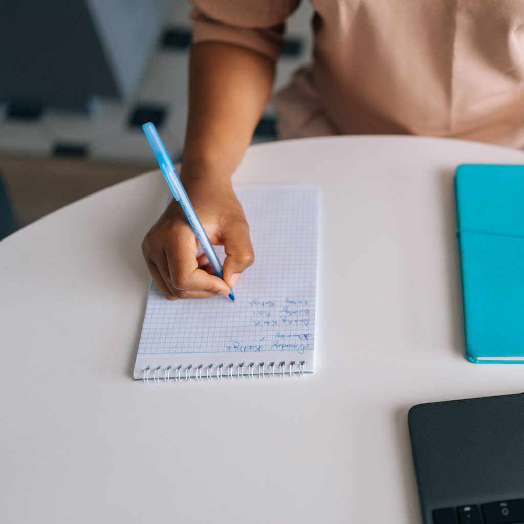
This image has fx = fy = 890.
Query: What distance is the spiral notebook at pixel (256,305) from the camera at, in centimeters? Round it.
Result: 70 cm
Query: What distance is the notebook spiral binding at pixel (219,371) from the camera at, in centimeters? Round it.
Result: 66 cm
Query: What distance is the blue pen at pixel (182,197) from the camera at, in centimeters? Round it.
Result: 68 cm
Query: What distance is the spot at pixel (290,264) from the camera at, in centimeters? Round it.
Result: 72 cm
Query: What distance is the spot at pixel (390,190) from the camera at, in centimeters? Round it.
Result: 76 cm
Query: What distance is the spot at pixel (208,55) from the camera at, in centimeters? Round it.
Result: 82 cm
